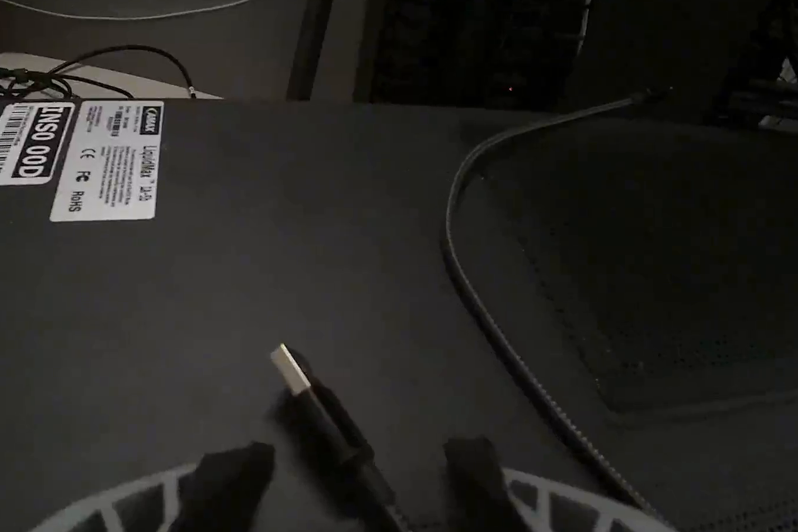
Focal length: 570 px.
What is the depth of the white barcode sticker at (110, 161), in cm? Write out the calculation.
Actual size ≈ 3.1 cm
Endpoints: (66, 159), (159, 165)
Size in the image = √((159 - 66)² + (165 - 159)²) = 93 px
Depth = focal length × actual size / size in the image = 570 × 3.1 / 93 = 19.0 cm
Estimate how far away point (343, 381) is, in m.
0.139
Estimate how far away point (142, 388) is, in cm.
12.9
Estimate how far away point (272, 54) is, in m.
1.019
